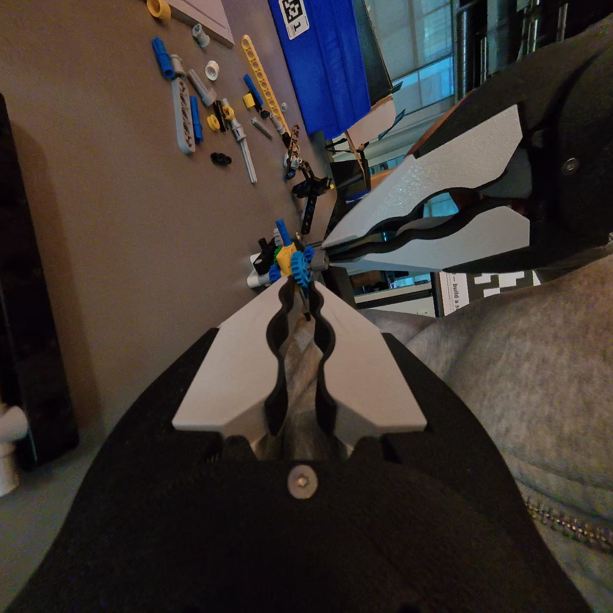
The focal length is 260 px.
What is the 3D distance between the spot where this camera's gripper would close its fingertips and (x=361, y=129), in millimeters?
426

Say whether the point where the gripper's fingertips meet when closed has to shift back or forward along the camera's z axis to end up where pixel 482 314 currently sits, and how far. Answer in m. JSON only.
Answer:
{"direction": "forward", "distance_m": 0.045}

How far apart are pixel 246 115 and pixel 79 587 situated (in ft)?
0.850

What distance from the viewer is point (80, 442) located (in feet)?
0.222

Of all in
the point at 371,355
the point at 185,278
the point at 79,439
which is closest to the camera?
the point at 79,439

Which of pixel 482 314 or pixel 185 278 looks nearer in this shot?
pixel 185 278

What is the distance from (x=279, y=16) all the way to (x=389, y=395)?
0.500m

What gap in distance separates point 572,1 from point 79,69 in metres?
4.880

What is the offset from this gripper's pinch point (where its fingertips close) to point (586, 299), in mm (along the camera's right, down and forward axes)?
(177, 10, 10)

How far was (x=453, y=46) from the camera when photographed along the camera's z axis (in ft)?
14.154

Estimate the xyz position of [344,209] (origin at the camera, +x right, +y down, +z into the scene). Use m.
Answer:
(0.241, -0.625, 1.654)

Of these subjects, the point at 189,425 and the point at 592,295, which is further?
the point at 592,295

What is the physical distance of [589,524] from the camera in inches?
3.72

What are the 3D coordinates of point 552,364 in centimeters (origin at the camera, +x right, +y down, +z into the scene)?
(12.9, 3.0, 13.5)

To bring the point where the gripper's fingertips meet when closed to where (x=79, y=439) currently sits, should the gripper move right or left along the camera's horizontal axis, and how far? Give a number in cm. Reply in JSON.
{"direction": "left", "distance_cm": 5.5}

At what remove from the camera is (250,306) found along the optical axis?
4.26 inches

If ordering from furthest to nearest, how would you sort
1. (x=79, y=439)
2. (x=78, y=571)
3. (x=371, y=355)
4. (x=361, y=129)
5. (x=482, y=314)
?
(x=361, y=129)
(x=482, y=314)
(x=371, y=355)
(x=79, y=439)
(x=78, y=571)

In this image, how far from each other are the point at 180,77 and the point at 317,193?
6.02 inches

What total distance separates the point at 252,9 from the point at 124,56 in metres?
0.272

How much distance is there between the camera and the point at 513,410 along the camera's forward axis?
0.422ft

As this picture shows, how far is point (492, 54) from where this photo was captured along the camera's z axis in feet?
12.044

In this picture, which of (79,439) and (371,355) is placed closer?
(79,439)

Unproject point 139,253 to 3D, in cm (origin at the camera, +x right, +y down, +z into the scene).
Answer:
(-6.1, -1.9, 9.4)

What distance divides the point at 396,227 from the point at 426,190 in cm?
6.9

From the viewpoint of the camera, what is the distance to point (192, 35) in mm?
154

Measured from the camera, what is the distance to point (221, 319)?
0.428 feet

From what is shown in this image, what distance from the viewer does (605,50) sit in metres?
0.091
